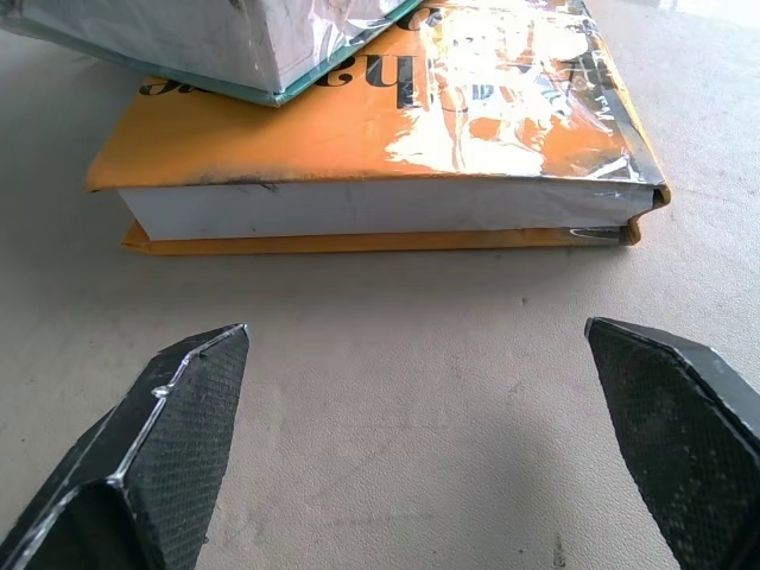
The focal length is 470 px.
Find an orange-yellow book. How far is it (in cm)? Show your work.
Pixel: (380, 141)
Endpoints: (112, 133), (637, 120)
Apparent size = √((637 − 112)² + (133 − 120)²) = 525 px
Actual size ≈ 16.0 cm
Distance = focal length × actual size ÷ apparent size = 470 × 16.0 ÷ 525 = 14.3 cm
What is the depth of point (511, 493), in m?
0.102
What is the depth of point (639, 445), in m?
0.081
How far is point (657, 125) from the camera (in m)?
0.176
